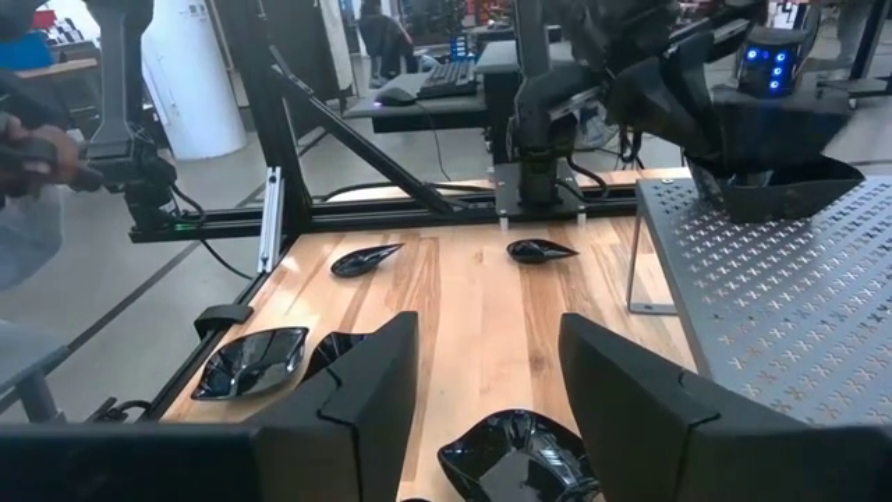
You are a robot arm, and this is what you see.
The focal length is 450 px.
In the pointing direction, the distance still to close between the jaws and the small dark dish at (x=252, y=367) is 25.6cm.
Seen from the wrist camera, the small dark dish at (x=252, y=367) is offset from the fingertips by 19.2cm to the left.
